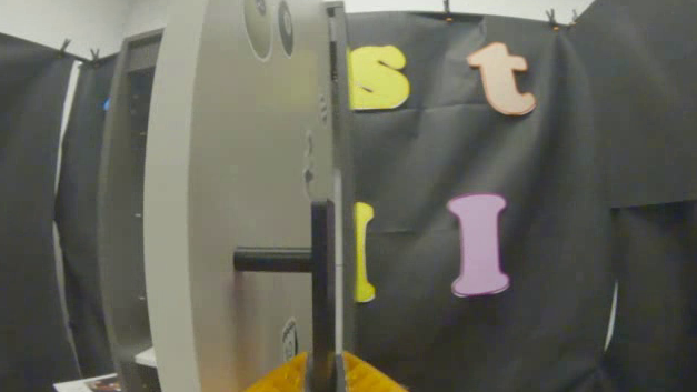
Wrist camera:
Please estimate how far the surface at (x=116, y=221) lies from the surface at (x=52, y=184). 77.7 cm
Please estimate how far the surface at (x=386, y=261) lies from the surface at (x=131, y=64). 81.9 cm
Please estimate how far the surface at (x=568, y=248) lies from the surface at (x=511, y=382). 49.4 cm
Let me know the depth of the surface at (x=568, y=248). 88.3 cm
